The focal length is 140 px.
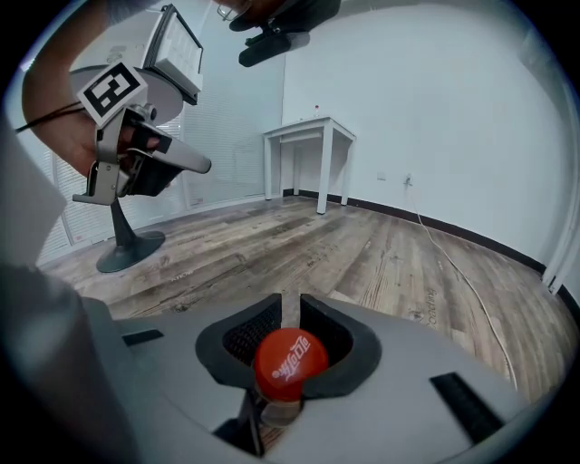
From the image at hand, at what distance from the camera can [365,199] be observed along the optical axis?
53.51 inches

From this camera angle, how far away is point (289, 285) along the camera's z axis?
16.00 inches

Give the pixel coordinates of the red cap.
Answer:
(288,364)

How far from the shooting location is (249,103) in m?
1.090

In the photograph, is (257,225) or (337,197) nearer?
(257,225)

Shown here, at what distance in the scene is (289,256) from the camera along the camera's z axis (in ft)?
1.820

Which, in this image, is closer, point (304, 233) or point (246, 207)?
point (304, 233)

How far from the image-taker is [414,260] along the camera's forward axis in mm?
531

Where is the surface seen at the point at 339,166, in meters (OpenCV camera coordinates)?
(0.530, -0.677, 1.433)

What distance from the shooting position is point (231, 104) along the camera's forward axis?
3.200 ft

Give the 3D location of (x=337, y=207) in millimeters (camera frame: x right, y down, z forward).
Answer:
(463, -187, 1360)

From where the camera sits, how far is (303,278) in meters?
0.439

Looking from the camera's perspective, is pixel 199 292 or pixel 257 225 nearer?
pixel 199 292

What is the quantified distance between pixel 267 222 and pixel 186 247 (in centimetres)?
50.5

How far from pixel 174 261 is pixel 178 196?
0.765 m

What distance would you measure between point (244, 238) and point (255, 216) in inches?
14.49

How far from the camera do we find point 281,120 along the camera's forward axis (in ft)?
4.679

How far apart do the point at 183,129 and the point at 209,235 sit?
3.068ft
